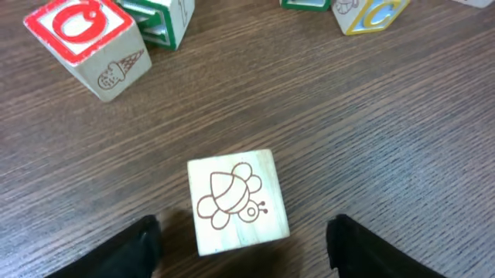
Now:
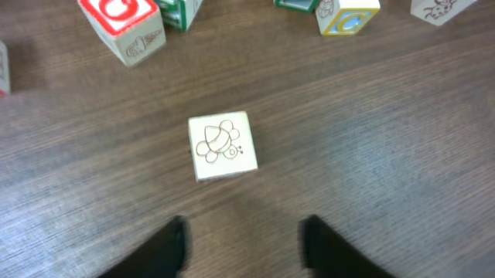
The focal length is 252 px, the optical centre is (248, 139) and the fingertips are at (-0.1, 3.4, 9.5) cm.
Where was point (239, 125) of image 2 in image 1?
[261, 169]
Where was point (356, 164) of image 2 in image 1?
[421, 195]
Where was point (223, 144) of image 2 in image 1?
[238, 200]
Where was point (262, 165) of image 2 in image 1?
[294, 214]
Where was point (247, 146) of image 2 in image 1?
[274, 201]
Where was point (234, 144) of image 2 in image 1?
[254, 198]
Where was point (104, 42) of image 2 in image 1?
[73, 75]
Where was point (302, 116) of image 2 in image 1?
[337, 140]
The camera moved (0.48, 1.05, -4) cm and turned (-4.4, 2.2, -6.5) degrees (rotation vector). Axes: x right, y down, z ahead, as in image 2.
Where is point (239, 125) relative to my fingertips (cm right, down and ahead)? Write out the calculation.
In image 1: (261, 169)
Lens distortion: small
Corrected for the turn = (261, 169) rotated by (4.4, -2.2, 6.5) degrees = (249, 150)
Shift in y = 150 - 125 = 25 px
Pixels from centre = 150 - 139 = 11 px
Depth = (focal length * move down - pixels from centre * move ahead) / shift = (252 * 1.05 - 11 * (-4)) / 25 = (264.6 - (-44)) / 25 = 308.6 / 25 = 12.3 cm
Right of the camera = (x - centre x) * depth / focal length = (239 - 248) * 12.3 / 252 = -0.4 cm
Down from the camera = (y - centre y) * depth / focal length = (125 - 139) * 12.3 / 252 = -0.7 cm
Offset = (right, down, depth) - fingertips = (-0.4, -0.7, 12.3) - (-0.1, 3.4, 9.5) = (-0.3, -4.1, 2.8) cm
Between the fingers? no
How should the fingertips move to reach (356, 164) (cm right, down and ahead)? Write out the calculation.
In image 1: (421, 195)
Lens distortion: small
Corrected for the turn = (421, 195) rotated by (4.4, -2.2, 6.5) degrees = (398, 192)
Shift in x = 398 - 356 = 42 px
Pixels from centre = 398 - 248 = 150 px
Depth = (focal length * move right - pixels from centre * move ahead) / shift = (252 * 0.48 - 150 * (-4)) / 42 = (120.96 - (-600)) / 42 = 720.96 / 42 = 17.2 cm
Right of the camera = (x - centre x) * depth / focal length = (356 - 248) * 17.2 / 252 = 7.4 cm
Down from the camera = (y - centre y) * depth / focal length = (164 - 139) * 17.2 / 252 = 1.7 cm
Offset = (right, down, depth) - fingertips = (7.4, 1.7, 17.2) - (-0.1, 3.4, 9.5) = (7.5, -1.7, 7.7) cm
Between the fingers? no
